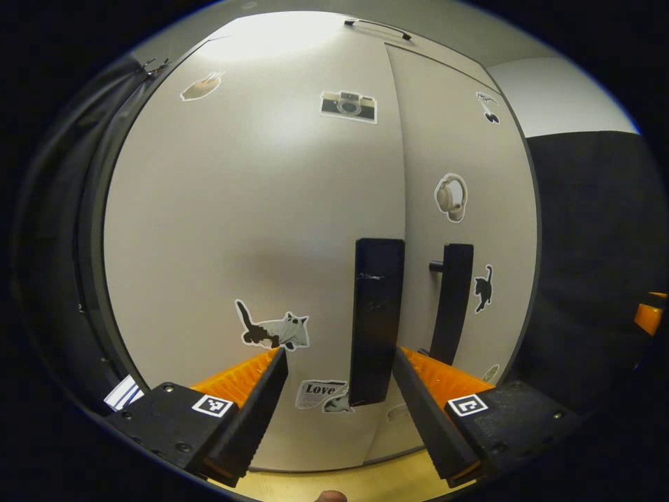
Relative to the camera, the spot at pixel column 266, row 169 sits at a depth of 13.9 cm.
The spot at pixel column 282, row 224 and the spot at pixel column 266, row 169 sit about 4.6 cm from each other.
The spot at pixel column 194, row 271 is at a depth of 13.4 cm.
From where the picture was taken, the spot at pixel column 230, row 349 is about 14.1 cm away.
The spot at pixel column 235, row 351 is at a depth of 14.2 cm.
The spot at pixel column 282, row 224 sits 14.4 cm from the camera.
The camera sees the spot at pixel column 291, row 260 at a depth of 14.7 cm.
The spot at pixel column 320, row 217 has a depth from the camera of 14.9 cm.
